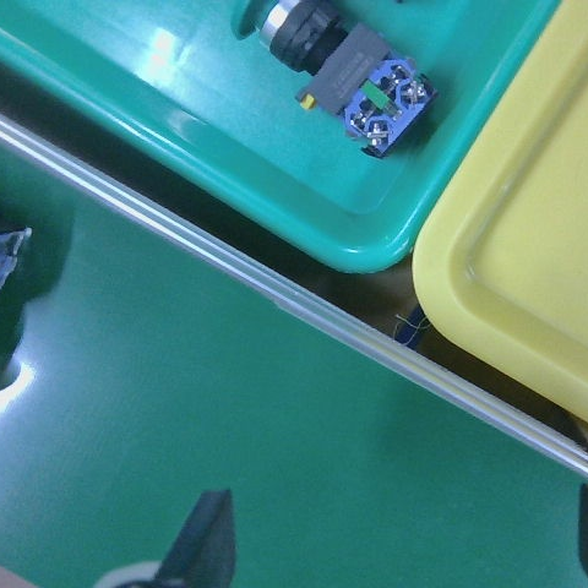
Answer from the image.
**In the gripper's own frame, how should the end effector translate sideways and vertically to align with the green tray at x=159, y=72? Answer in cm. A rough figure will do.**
10 centimeters left and 14 centimeters up

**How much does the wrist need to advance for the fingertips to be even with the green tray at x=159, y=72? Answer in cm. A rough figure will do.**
about 10 centimeters

